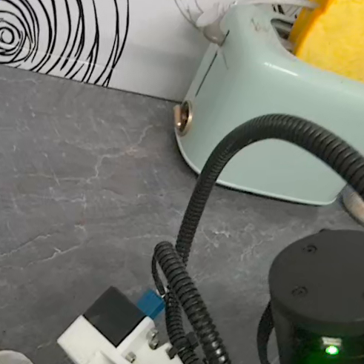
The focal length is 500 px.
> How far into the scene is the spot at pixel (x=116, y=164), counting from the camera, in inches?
about 22.7 in
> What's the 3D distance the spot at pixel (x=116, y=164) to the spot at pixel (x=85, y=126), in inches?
about 2.5 in
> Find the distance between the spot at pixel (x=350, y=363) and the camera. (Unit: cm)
about 18.7 cm
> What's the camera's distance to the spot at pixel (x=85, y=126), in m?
about 0.601 m
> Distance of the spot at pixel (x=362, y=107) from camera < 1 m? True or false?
true
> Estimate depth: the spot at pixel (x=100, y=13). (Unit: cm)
about 65.5 cm
